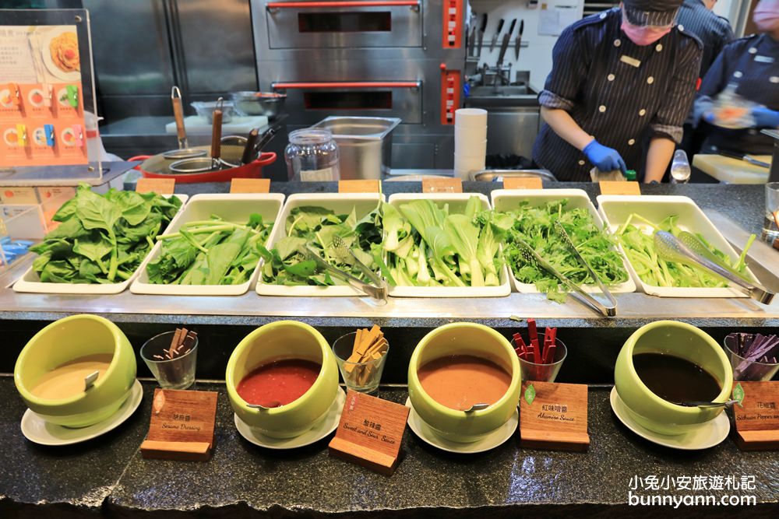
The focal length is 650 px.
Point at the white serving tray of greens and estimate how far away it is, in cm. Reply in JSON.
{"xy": [97, 243], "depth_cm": 117.9}
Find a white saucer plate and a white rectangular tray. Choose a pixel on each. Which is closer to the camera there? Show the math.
White saucer plate: pixel (79, 434), depth ≈ 93.3 cm
White rectangular tray: pixel (83, 288), depth ≈ 110.7 cm
Compare the depths: 93.3 < 110.7
Closer: white saucer plate
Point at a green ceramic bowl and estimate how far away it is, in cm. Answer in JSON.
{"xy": [72, 348], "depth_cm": 98.4}
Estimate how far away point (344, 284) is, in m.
1.110
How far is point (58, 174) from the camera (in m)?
1.427
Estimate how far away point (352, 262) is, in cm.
113.2
